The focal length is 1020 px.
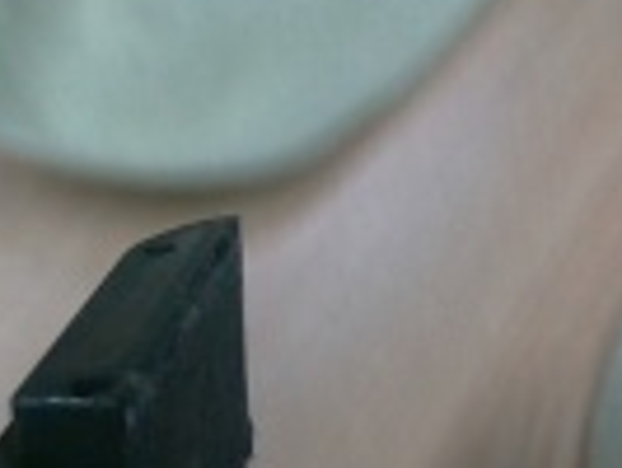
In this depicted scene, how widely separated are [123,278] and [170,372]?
0.053 ft

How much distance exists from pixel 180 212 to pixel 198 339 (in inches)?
2.95

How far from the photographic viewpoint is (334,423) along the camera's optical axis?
0.14 m

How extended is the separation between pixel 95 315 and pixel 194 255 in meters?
0.01

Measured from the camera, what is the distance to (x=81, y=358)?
7.8cm

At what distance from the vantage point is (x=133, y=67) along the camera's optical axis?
0.18 m

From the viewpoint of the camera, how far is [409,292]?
6.07 inches

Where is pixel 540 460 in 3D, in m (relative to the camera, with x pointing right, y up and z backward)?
(0.033, -0.032, -0.141)

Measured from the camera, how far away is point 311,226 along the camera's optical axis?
16.1 centimetres

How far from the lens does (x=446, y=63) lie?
17.4 centimetres

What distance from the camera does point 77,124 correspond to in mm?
172

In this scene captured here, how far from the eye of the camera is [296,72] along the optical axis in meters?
0.17

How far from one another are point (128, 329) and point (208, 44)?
0.10 metres

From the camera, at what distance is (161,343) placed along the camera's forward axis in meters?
0.08

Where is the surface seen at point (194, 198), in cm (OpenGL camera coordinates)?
(-1.8, 0.5, -16.4)

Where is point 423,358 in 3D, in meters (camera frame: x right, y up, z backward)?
(0.017, -0.018, -0.149)
